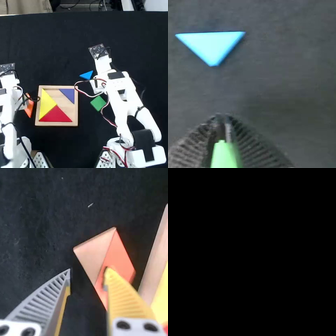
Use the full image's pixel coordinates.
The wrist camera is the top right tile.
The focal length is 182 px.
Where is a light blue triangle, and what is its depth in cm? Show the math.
Pixel: (211, 45)
Opposite edges: (210, 32), (211, 66)
Apparent size = sqrt((211 - 210)^2 + (66 - 32)^2) = 34 px
True size ≈ 2.4 cm
Distance = focal length * true size / apparent size = 182 * 2.4 / 34 = 12.8 cm
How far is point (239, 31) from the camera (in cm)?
14.3
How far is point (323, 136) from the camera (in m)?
0.16
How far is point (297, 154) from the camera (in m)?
0.16
